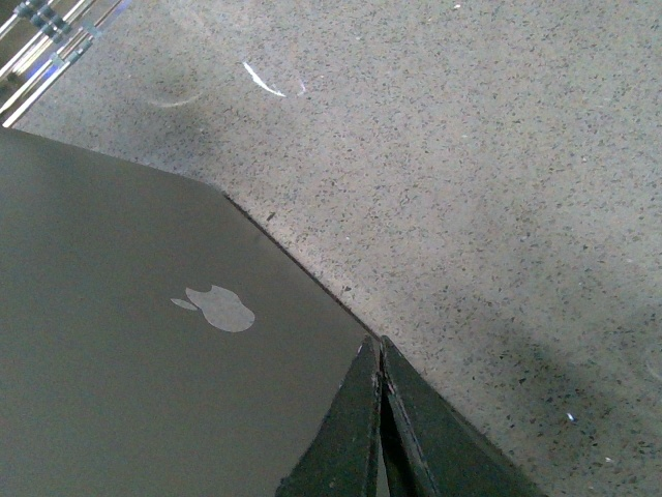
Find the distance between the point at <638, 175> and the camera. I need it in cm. About 25.9 cm.
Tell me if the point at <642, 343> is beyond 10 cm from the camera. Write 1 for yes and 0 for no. 1
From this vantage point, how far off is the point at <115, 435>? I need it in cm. About 10.6 cm.
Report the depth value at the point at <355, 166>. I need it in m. About 0.326 m.
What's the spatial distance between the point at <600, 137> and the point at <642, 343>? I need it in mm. About 138 mm.
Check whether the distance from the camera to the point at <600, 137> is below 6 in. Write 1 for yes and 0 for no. 0
